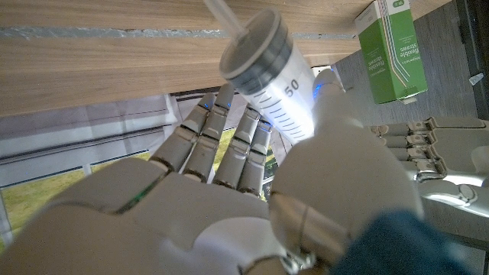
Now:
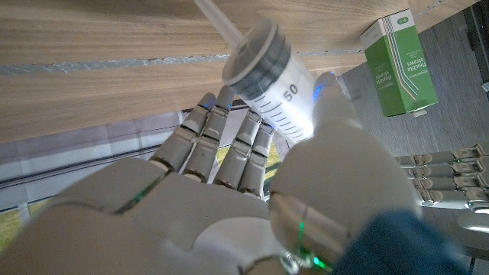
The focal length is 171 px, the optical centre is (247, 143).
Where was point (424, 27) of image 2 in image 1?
[418, 14]
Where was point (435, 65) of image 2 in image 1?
[426, 56]
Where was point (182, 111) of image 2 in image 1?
[170, 95]
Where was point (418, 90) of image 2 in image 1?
[409, 77]
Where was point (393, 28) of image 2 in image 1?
[388, 11]
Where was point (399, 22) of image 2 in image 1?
[394, 5]
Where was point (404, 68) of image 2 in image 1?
[397, 53]
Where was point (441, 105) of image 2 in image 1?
[429, 97]
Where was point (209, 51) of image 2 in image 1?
[195, 25]
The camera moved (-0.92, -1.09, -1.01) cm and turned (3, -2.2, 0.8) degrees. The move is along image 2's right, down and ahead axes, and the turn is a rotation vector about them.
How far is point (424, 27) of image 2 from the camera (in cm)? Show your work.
In image 1: (418, 14)
Lens distortion: small, but non-square pixels can throw off triangulation
Depth ≈ 51.3 cm
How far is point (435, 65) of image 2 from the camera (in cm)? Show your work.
In image 1: (426, 56)
Lens distortion: small, but non-square pixels can throw off triangulation
Depth ≈ 124.5 cm
